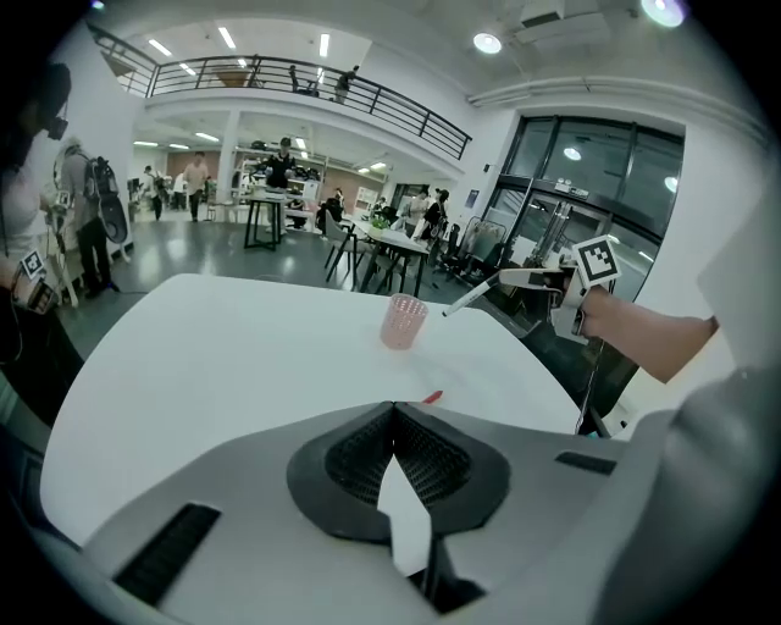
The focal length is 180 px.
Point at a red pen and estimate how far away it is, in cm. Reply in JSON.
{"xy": [432, 397], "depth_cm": 31.5}
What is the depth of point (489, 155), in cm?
327.2
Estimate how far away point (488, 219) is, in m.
3.758
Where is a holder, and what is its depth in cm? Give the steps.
Location: (403, 320)
Edges: (394, 350), (412, 296)
Apparent size = √((412 - 394)² + (350 - 296)²) = 57 px
Actual size ≈ 13.0 cm
Depth = focal length × actual size / apparent size = 180 × 13.0 / 57 = 41.1 cm
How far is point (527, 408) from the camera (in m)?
0.364
